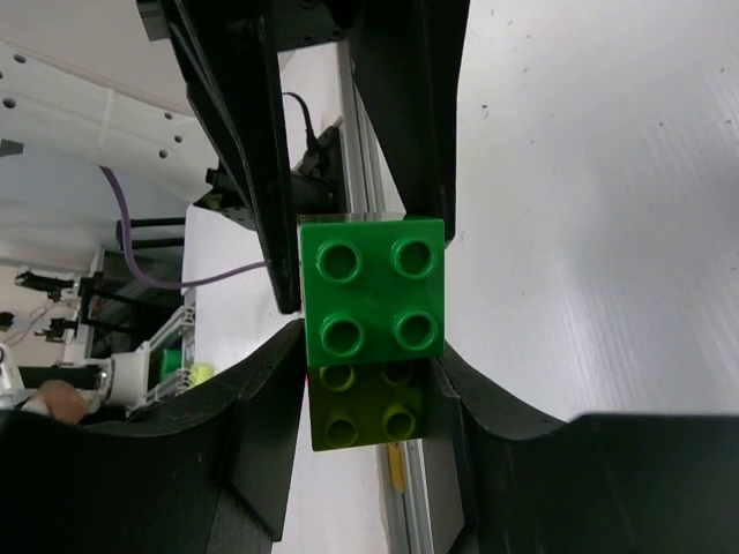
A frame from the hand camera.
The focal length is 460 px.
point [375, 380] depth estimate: 117 mm
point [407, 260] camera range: 97 mm
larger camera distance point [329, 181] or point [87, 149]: point [329, 181]
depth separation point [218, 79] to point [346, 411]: 29 mm
